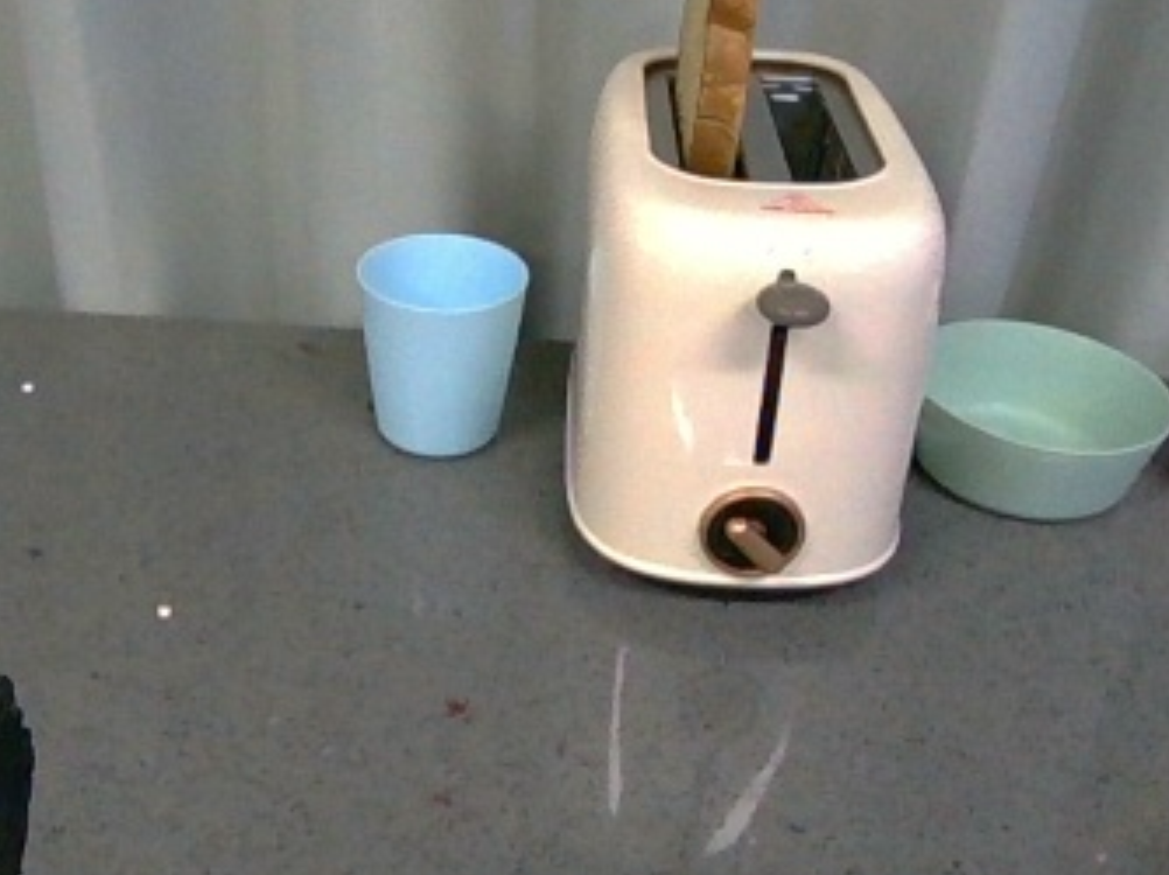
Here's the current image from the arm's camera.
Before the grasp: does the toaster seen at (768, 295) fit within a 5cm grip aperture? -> No.
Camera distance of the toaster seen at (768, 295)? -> I'd say 466mm.
